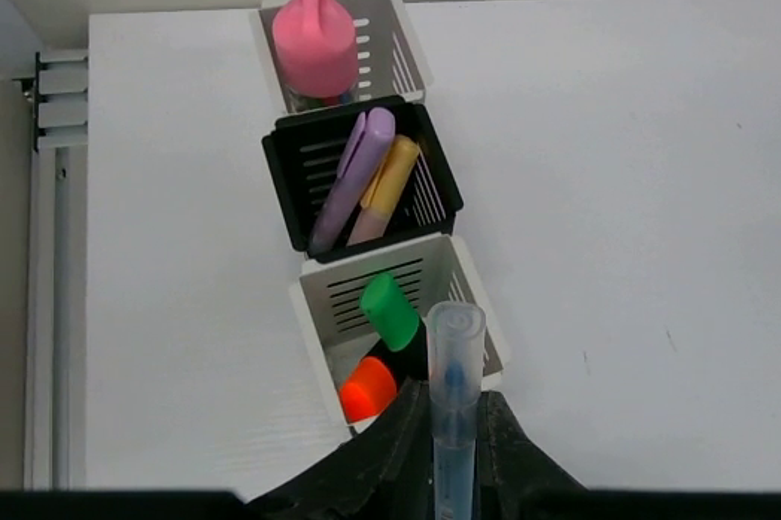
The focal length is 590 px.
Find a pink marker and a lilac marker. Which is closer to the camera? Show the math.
Pink marker: pixel (316, 42), depth ≈ 28.8 cm
Lilac marker: pixel (351, 176), depth ≈ 31.9 cm
Depths: 28.8 < 31.9
Closer to the camera: pink marker
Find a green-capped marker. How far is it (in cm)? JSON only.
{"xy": [391, 310], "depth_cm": 29.1}
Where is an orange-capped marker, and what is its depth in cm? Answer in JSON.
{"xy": [365, 391], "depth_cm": 27.2}
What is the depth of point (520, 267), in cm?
40.6
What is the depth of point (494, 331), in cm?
27.3
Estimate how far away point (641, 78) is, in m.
0.482
